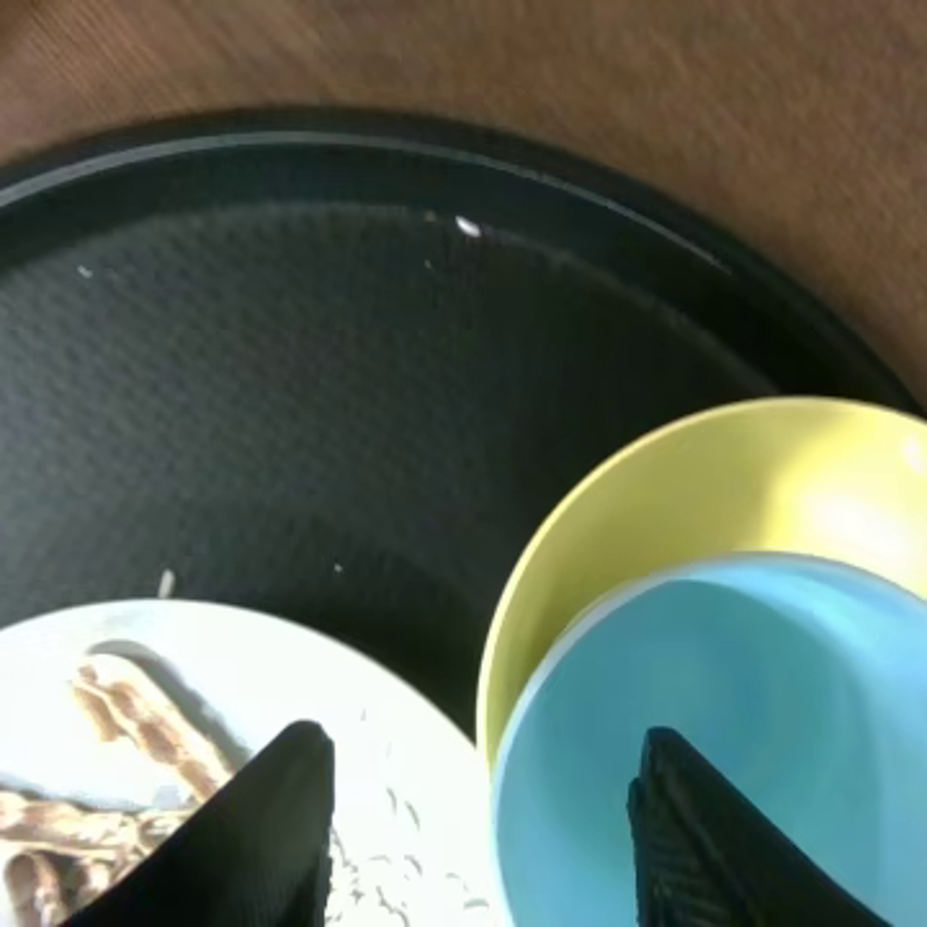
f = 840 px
Estimate the distance from the fingertips to the bowl at pixel (830, 477). [cm] Leave out the unit.
Answer:
10.5
